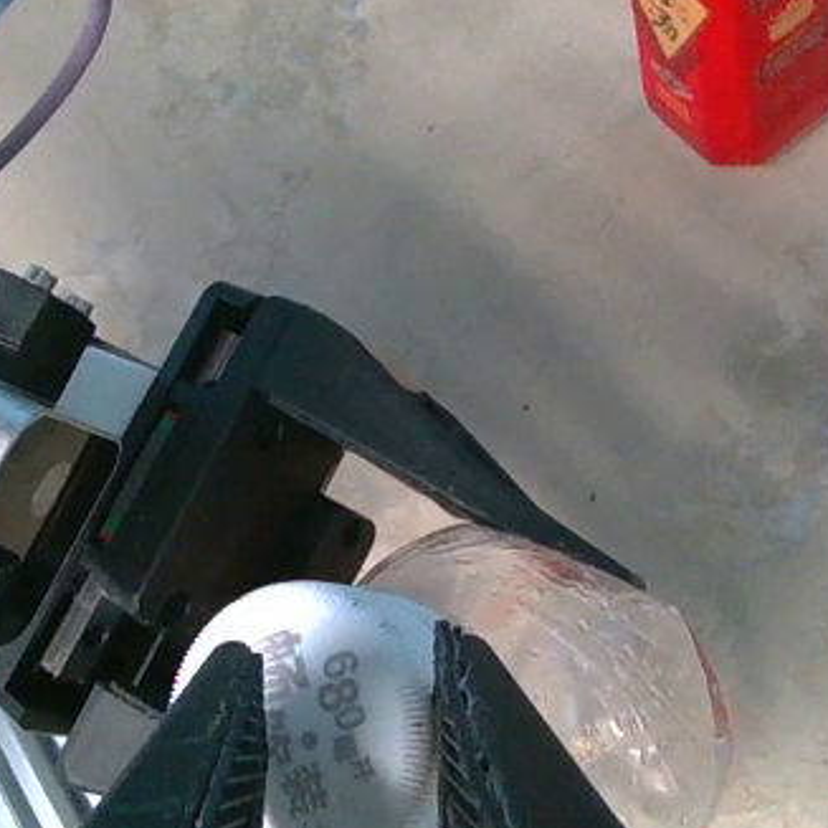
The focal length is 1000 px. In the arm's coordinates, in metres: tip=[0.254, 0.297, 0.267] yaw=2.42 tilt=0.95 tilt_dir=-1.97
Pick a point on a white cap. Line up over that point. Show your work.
White cap: pixel (348, 652)
Going straight down, the gripper lands at: (391, 698)
Error right in the picture ~ -0.005 m
Error up in the picture ~ 0.005 m
Picture right, in the arm's axes = (cos(yaw), sin(yaw)) = (cos(2.42), sin(2.42)) = (-0.751, 0.661)
Picture up, in the arm's axes = (-sin(yaw), cos(yaw)) = (-0.661, -0.751)
Move = error right * picture right + error up * picture up = -0.005 * (-0.751, 0.661) + 0.005 * (-0.661, -0.751) = (0.000, -0.007) m
Target = tip + move = (0.254, 0.297) + (0.000, -0.007) = (0.254, 0.290) m
Distance to move = sqrt(0.000**2 + (-0.007)**2) = 0.007 m
Lined up before the move (within 0.02 m)? 0.007 < 0.02, so yes
